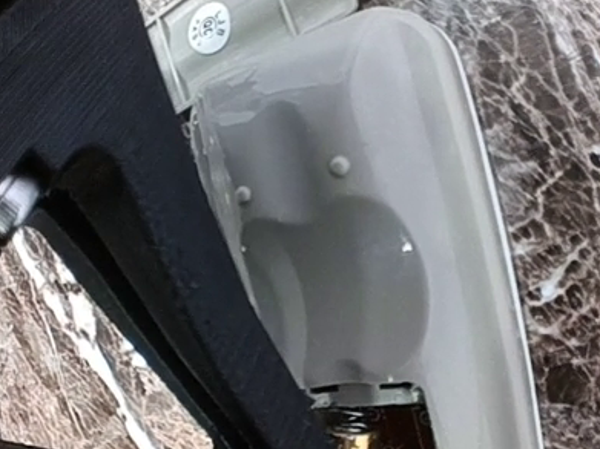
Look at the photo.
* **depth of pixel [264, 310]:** 8 centimetres
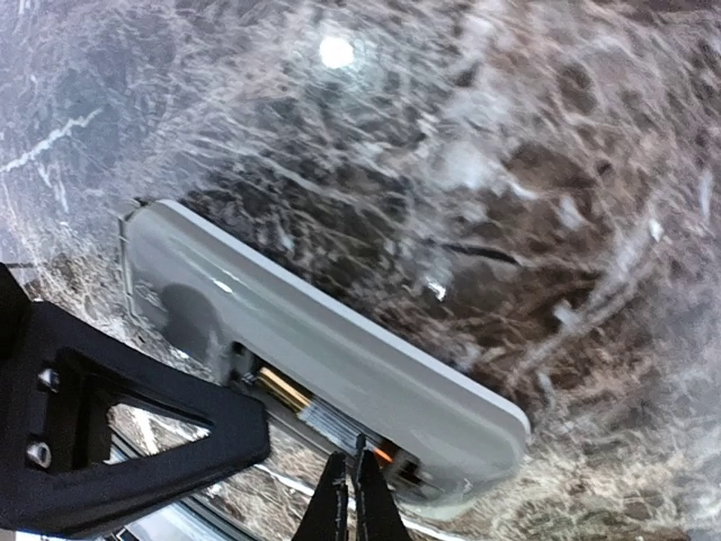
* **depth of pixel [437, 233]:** 8 centimetres
